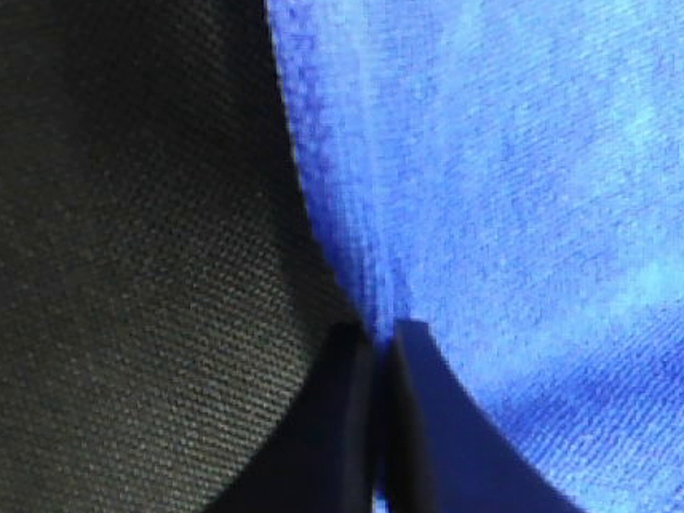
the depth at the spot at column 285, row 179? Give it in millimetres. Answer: 150 mm
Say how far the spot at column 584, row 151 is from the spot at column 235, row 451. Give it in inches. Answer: 3.8 in
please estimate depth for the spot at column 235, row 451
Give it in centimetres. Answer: 16.8 cm
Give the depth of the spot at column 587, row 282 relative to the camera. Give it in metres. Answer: 0.178 m
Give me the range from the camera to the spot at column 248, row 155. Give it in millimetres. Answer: 144 mm
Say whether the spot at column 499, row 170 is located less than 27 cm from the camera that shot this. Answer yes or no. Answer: yes
